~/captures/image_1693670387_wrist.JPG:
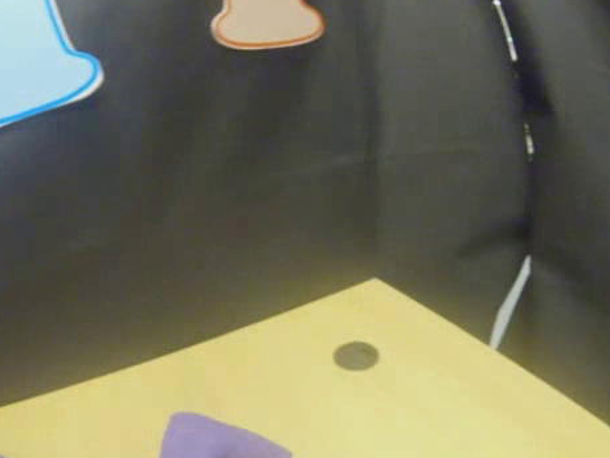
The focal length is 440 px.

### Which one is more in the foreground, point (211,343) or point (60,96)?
point (60,96)

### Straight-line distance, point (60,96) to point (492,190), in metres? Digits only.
0.572

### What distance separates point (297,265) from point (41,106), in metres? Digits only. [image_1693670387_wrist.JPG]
0.379

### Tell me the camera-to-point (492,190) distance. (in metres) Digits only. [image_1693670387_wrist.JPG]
0.593

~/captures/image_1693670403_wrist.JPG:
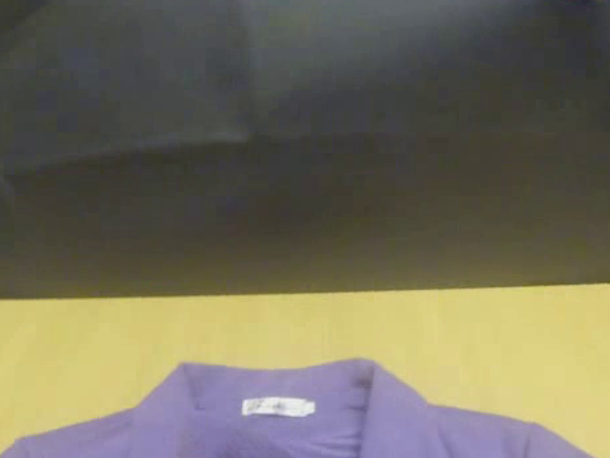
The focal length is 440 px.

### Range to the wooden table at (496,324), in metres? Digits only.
0.378

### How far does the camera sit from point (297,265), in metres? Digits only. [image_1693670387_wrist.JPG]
0.560

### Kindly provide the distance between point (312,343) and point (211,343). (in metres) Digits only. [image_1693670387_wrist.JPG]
0.127

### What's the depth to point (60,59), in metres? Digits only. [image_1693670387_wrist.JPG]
0.350

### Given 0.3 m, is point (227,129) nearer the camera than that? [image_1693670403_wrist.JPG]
no

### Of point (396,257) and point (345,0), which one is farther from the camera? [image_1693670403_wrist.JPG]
point (396,257)

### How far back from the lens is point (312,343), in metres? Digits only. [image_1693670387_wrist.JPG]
0.489

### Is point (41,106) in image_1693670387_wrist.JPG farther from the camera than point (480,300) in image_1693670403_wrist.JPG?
no

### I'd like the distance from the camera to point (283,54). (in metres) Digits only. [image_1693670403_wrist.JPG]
0.336

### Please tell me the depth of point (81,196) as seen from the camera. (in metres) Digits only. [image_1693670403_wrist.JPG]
0.404

